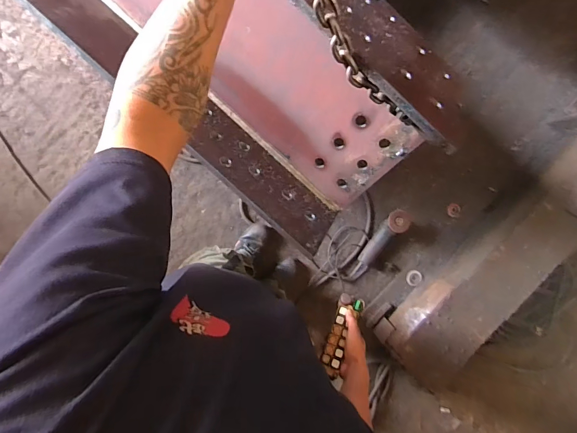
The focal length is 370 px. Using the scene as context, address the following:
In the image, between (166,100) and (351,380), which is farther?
(351,380)

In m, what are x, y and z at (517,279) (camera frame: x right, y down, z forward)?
(0.739, 0.204, 1.185)

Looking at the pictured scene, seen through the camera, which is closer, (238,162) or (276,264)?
(238,162)

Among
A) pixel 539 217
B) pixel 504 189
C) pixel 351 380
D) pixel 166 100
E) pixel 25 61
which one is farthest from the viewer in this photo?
pixel 504 189

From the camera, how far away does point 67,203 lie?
10.68 inches

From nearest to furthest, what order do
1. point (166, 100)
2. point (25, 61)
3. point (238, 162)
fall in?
1. point (166, 100)
2. point (238, 162)
3. point (25, 61)

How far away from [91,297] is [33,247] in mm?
68

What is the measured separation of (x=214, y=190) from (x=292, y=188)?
2.072 ft

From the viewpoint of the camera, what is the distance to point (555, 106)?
1599 mm

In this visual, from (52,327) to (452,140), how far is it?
1768 mm

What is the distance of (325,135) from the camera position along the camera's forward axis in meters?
0.86

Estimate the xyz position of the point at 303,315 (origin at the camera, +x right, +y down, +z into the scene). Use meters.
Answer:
(0.062, 0.415, 1.537)

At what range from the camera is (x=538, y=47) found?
5.350 ft

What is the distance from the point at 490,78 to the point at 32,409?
1878 millimetres

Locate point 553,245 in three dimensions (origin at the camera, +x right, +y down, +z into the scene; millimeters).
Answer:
(830, 91, 1151)

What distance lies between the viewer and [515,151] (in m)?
1.58

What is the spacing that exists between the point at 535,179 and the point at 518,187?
6.8 cm

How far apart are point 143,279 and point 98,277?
0.04 m

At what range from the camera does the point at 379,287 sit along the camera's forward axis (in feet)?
5.20

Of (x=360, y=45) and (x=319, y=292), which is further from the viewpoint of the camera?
(x=319, y=292)

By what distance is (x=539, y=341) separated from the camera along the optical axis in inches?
61.60

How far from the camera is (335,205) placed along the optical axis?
3.112 feet

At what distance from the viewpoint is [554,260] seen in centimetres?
116.6
